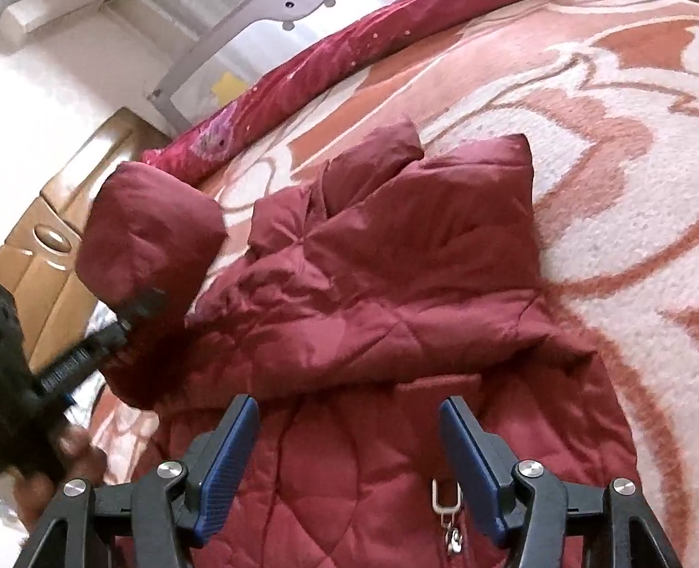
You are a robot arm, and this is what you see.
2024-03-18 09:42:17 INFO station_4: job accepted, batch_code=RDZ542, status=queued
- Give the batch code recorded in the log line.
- The batch code is RDZ542.
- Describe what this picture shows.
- A dark red padded jacket lies partly folded on an orange and cream patterned surface, with black gripper fingers in front and another gripper at the left by a raised part of the jacket.
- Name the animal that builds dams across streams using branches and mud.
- The beaver builds dams from branches and mud.
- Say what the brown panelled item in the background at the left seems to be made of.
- Wood, by its look
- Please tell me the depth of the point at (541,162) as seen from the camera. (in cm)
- Around 28.2 centimetres
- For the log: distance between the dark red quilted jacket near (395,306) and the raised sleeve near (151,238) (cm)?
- Around 19.0 centimetres
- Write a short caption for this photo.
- Robot grippers at work on a dark red padded jacket.
